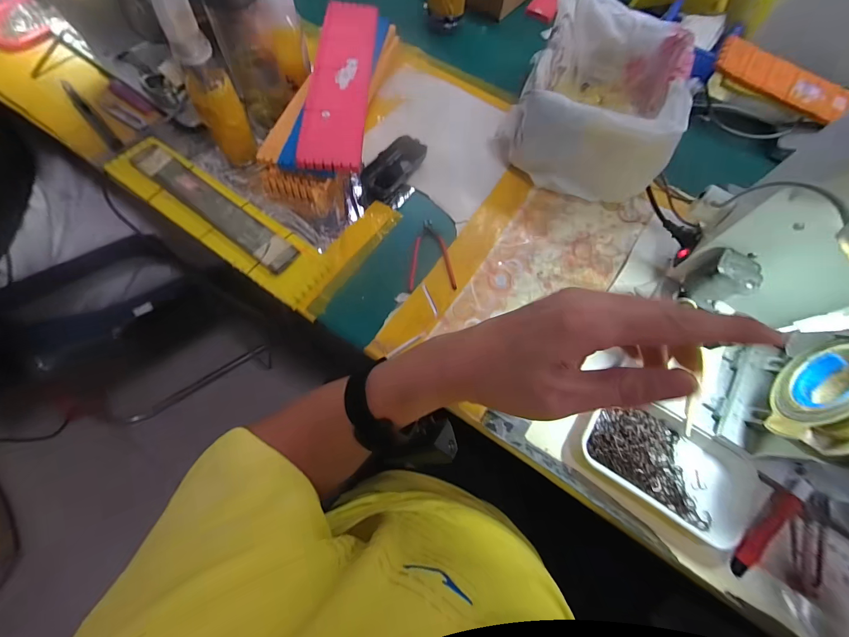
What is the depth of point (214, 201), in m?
0.483
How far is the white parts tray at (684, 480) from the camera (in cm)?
39.3
